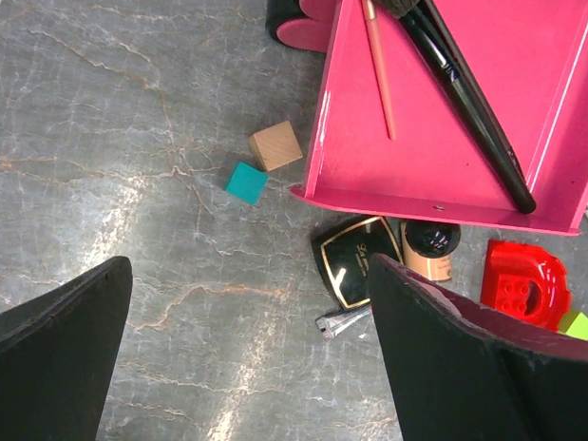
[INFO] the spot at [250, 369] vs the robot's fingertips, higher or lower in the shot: lower
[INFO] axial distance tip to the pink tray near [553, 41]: 14.5 cm
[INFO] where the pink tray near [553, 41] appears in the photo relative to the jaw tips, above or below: above
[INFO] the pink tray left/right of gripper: right
